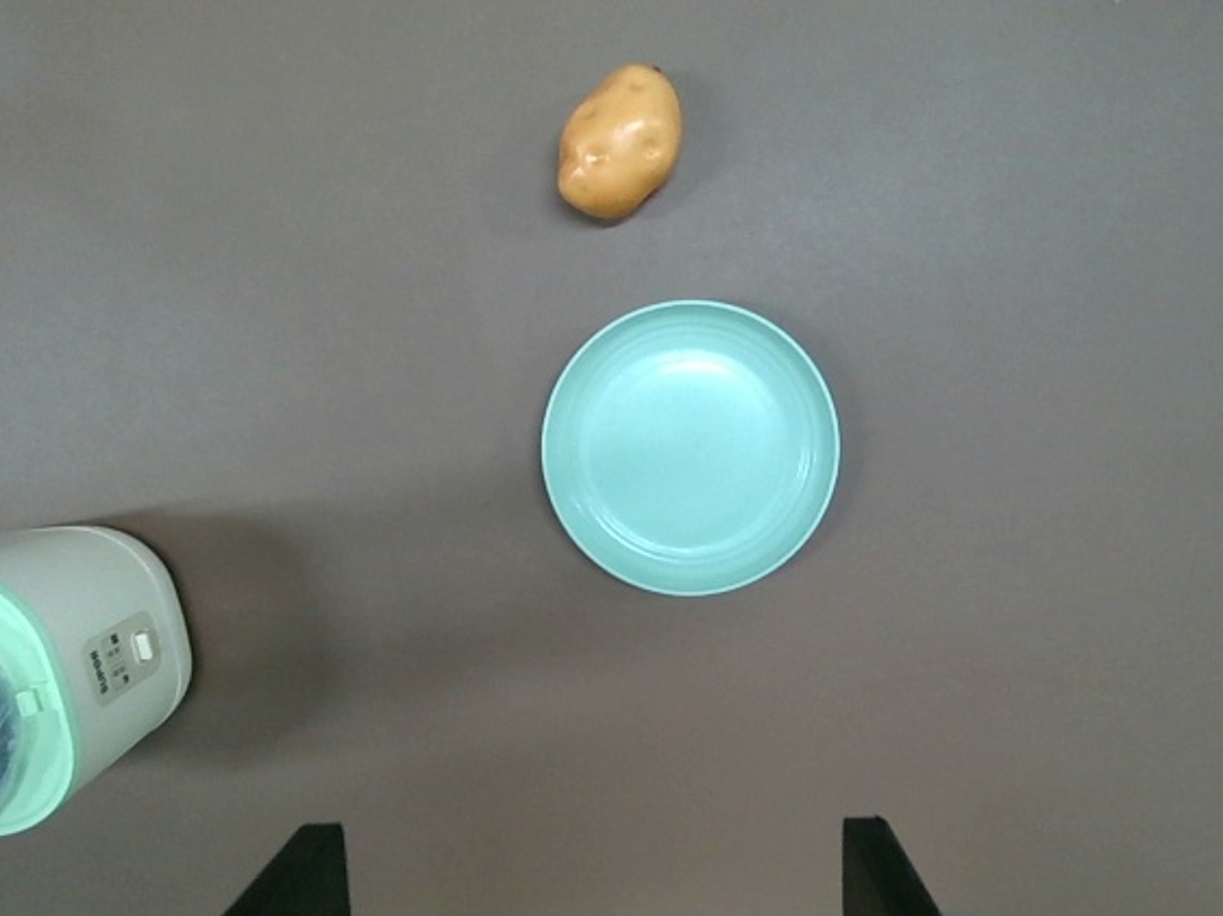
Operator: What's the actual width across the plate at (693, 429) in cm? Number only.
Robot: 19.8
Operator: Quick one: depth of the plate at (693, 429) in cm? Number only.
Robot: 57.4
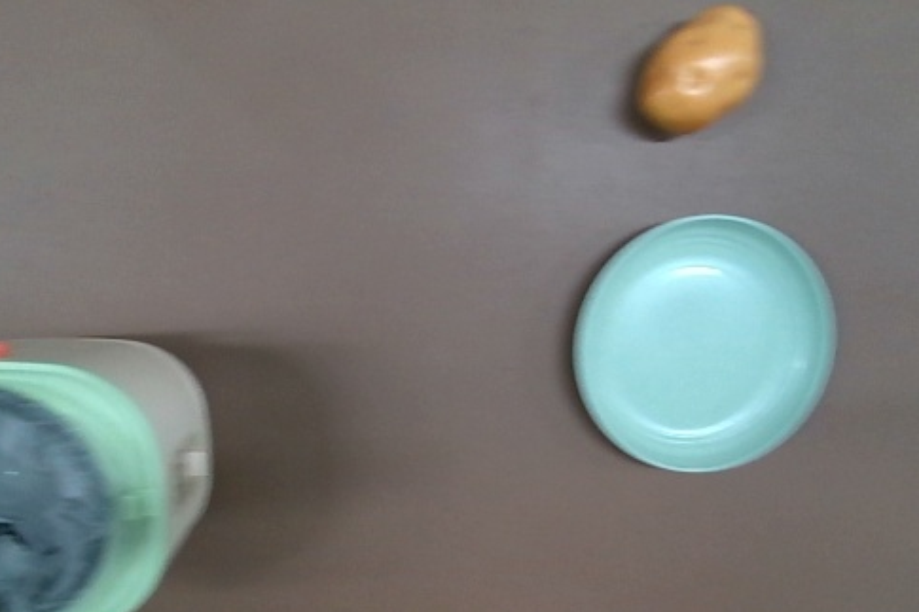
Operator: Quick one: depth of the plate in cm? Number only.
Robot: 56.9
